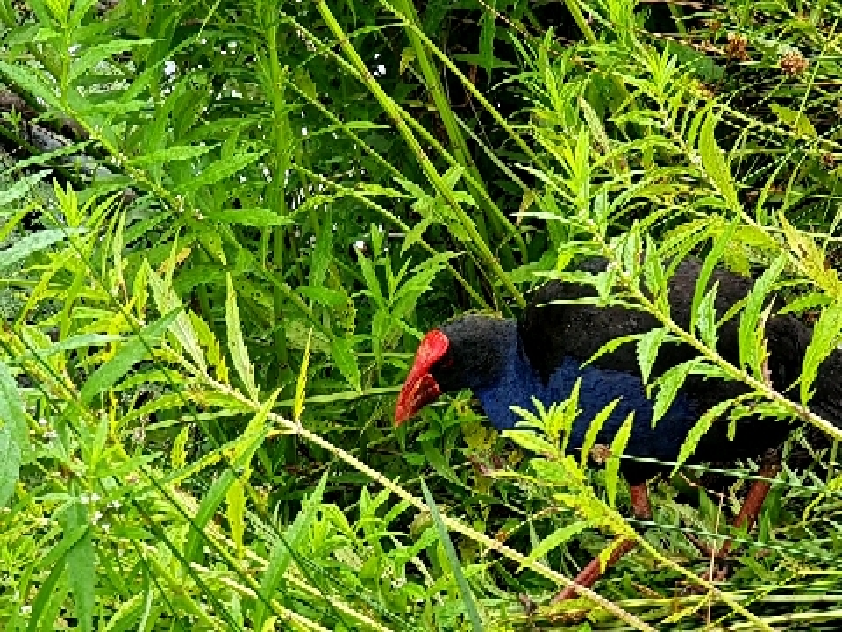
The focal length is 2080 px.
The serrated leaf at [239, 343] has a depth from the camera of 1145 mm.
